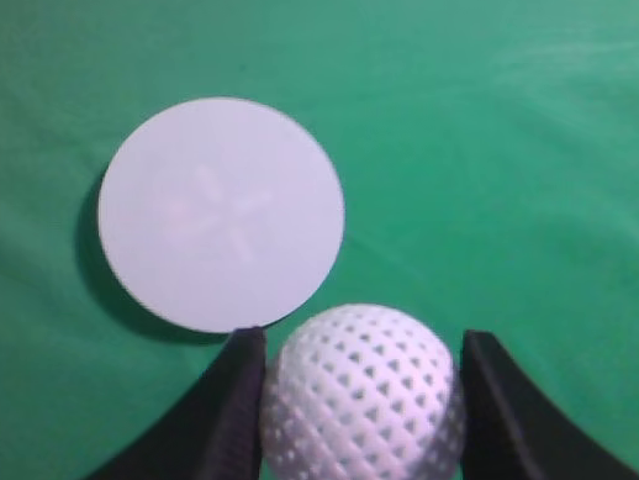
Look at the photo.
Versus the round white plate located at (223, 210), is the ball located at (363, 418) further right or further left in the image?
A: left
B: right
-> B
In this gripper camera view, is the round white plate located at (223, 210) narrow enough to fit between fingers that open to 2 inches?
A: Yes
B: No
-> B
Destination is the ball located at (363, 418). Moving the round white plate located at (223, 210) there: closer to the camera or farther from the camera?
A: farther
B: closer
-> B
